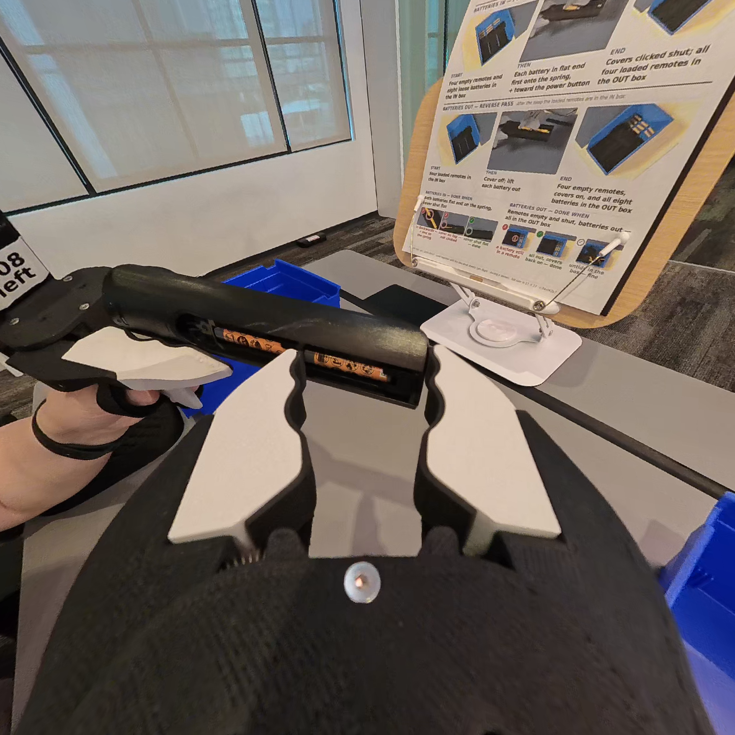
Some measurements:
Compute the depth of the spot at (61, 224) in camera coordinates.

Around 203 cm.

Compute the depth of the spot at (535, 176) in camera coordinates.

Around 34 cm.

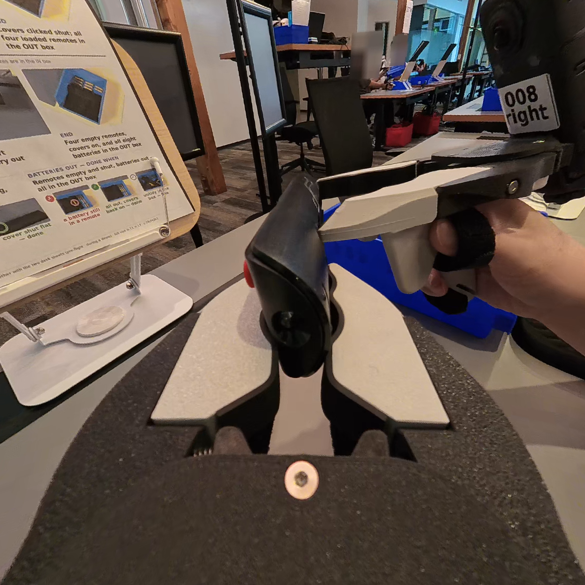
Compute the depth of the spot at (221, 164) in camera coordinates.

Around 422 cm.

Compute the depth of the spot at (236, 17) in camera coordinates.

Around 150 cm.

